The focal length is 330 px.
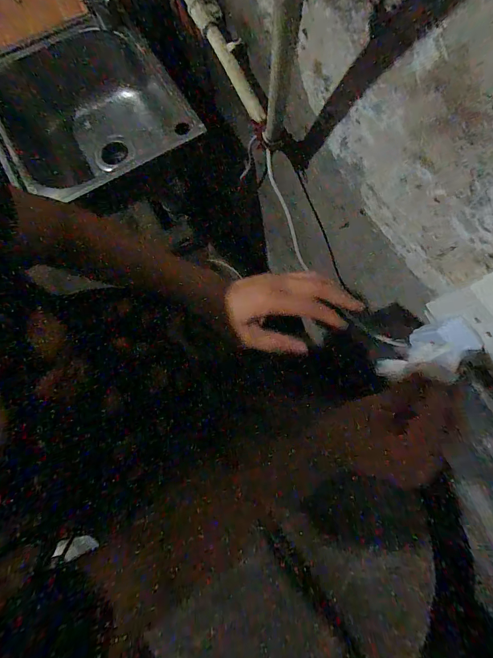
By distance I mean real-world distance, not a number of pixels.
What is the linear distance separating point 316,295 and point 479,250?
174mm

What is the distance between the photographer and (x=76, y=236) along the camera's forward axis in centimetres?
69.7

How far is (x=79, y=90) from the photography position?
733mm

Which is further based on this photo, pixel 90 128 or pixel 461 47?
pixel 90 128

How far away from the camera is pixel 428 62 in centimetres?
23.3

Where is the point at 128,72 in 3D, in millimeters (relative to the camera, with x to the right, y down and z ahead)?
(-293, -646, 694)

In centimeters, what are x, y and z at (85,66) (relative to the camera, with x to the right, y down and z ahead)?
(-39.8, -65.7, 69.1)

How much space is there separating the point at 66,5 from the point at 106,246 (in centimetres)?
51.9

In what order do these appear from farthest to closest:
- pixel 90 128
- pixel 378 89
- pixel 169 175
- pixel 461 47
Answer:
pixel 90 128, pixel 169 175, pixel 378 89, pixel 461 47

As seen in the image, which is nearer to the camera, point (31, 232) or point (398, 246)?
point (398, 246)

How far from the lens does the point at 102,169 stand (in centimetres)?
81.9

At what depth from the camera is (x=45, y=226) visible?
2.204 ft

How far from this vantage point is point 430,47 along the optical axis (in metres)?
0.225

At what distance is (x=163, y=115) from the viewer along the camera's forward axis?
76.9cm

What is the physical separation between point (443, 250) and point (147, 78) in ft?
2.620

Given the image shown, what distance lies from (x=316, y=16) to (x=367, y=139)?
14.8cm

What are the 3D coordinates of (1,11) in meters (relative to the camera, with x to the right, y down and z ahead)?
(-0.526, -0.691, 0.583)

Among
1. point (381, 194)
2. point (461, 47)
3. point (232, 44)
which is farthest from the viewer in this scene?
point (232, 44)

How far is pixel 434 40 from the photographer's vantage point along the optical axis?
219 mm

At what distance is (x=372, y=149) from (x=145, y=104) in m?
0.696

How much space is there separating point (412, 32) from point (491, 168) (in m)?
0.136

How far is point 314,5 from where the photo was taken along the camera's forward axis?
0.949ft

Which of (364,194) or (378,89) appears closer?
(378,89)
